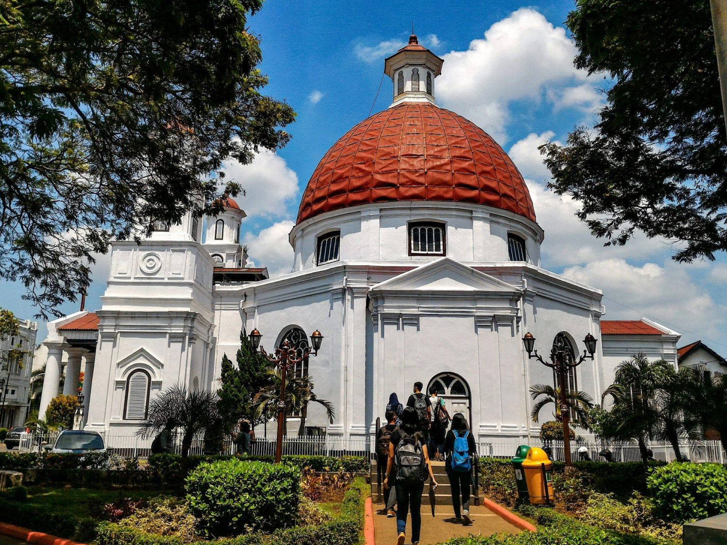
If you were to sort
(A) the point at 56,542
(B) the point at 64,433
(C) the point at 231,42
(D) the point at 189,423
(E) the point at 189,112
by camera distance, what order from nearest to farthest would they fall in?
(A) the point at 56,542
(C) the point at 231,42
(E) the point at 189,112
(D) the point at 189,423
(B) the point at 64,433

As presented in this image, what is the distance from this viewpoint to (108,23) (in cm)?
929

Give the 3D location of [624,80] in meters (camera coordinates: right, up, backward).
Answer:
(5.44, 4.01, -12.21)

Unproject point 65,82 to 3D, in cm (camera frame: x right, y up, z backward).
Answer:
(-601, 384, -1195)

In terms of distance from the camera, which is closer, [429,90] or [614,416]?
[614,416]

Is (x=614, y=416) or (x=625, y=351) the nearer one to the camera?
(x=614, y=416)

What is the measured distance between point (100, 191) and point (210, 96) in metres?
4.51

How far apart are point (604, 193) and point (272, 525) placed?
36.1ft

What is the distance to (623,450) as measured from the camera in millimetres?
21510

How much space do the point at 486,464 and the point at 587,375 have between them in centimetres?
1244

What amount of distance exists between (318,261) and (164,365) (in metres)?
8.22

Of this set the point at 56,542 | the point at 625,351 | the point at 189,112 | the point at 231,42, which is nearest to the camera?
the point at 56,542

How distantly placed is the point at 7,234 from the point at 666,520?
14875 millimetres

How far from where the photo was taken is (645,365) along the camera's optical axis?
22227 mm

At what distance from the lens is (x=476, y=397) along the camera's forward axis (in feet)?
67.8

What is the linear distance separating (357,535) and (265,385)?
14232 millimetres

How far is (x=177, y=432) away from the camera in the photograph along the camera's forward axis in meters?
18.4

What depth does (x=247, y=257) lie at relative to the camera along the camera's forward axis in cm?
5647

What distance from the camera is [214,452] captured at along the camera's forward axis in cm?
1917

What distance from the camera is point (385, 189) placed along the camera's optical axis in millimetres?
25954

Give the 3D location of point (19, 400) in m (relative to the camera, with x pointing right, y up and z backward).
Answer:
(-35.81, -13.27, -61.81)

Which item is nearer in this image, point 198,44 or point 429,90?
point 198,44

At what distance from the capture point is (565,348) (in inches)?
984
